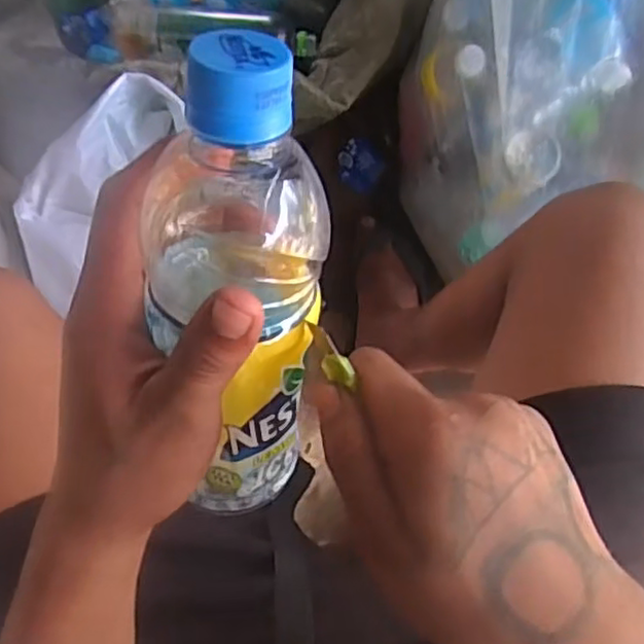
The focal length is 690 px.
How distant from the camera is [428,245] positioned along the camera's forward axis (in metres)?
0.906

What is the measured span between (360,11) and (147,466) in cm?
72.7

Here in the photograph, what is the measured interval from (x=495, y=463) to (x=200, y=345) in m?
0.102

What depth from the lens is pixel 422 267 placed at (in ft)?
3.150

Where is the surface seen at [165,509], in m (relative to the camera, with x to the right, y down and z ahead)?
(-0.057, 0.068, 0.250)

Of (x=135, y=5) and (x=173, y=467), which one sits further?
(x=135, y=5)

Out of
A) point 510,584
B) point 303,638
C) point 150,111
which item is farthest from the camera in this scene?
point 150,111

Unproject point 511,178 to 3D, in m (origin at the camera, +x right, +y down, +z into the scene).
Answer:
(0.189, -0.143, 0.686)

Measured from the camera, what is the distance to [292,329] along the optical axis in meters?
0.246

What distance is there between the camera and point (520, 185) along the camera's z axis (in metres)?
0.689

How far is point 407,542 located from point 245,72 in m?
0.151

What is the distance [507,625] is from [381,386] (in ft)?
0.284

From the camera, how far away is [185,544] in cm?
45.9

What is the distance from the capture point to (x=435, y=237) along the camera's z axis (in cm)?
88.6

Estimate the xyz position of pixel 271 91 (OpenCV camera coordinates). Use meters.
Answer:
(-0.014, -0.064, 0.190)

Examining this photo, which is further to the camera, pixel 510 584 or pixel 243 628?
pixel 243 628

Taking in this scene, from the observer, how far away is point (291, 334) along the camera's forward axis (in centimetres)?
24.6

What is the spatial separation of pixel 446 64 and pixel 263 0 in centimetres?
29.4

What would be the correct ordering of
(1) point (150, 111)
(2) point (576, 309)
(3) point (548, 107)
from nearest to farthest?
1. (2) point (576, 309)
2. (3) point (548, 107)
3. (1) point (150, 111)

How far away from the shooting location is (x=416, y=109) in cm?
85.8

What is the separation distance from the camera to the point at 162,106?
0.787m

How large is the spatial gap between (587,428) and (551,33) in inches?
16.12

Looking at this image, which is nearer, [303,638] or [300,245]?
[300,245]
